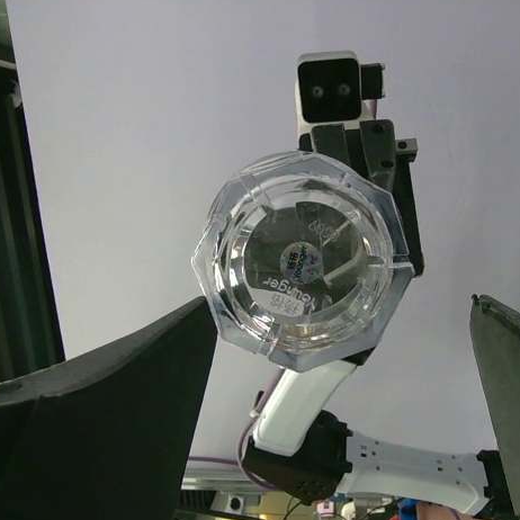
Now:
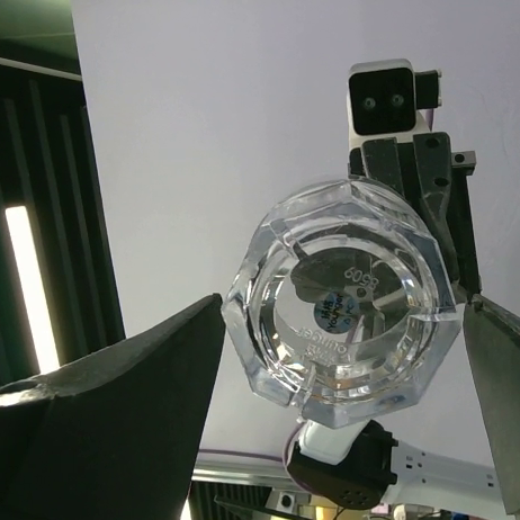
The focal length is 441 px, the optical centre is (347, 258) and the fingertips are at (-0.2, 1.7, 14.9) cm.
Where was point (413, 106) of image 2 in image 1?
[359, 96]
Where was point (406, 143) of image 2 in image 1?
[353, 130]
